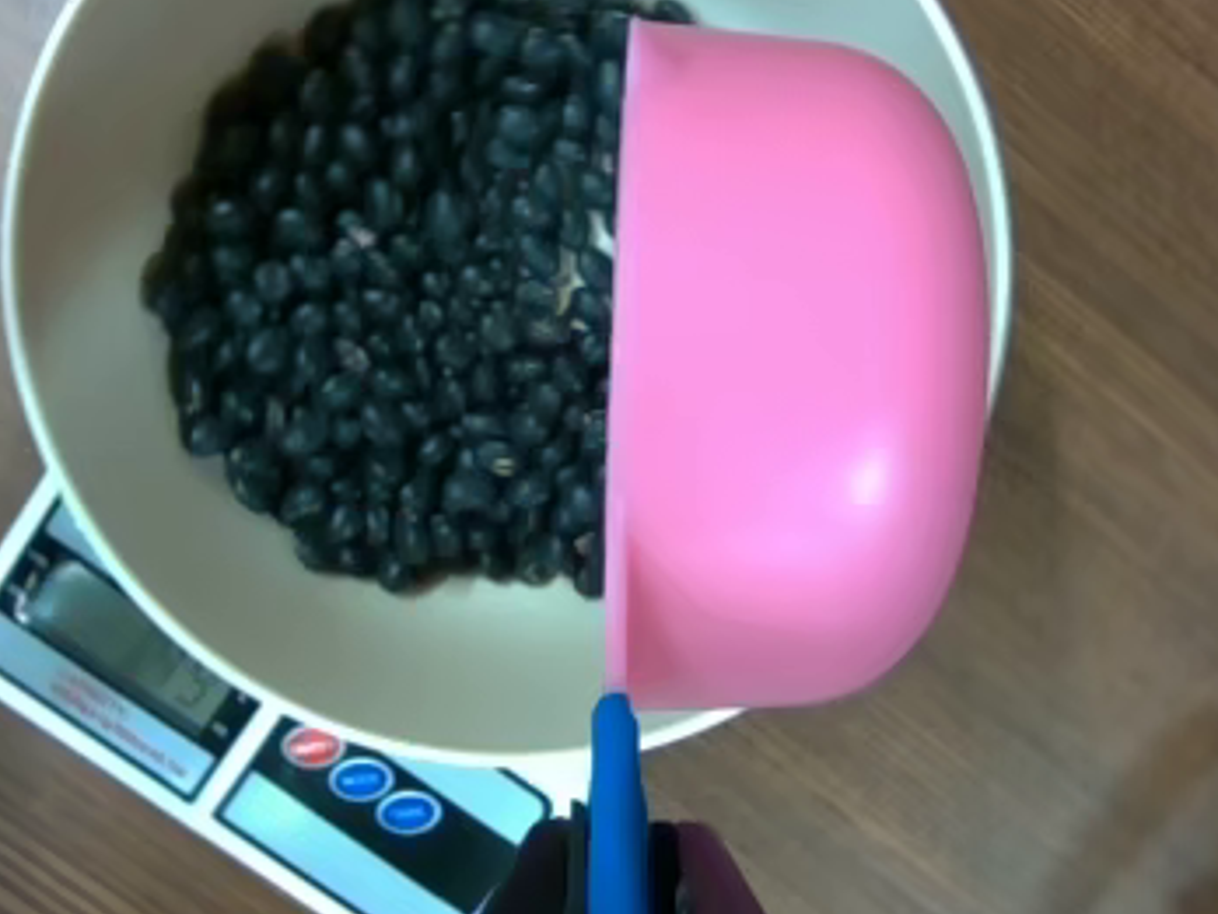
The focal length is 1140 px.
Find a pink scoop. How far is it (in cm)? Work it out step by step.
Position in the image: (799, 344)
Endpoints: (615, 363), (986, 378)
Apparent size = sqrt((986 - 615)**2 + (378 - 363)**2) = 371 px
Real size ~ 3.7 cm
Depth = focal length * real size / apparent size = 1140 * 3.7 / 371 = 11.4 cm
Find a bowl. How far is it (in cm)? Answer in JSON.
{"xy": [449, 674], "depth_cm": 22.1}
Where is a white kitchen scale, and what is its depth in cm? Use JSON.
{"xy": [379, 831], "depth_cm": 28.2}
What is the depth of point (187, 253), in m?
0.225
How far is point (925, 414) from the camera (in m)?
0.107
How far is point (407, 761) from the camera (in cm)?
27.8
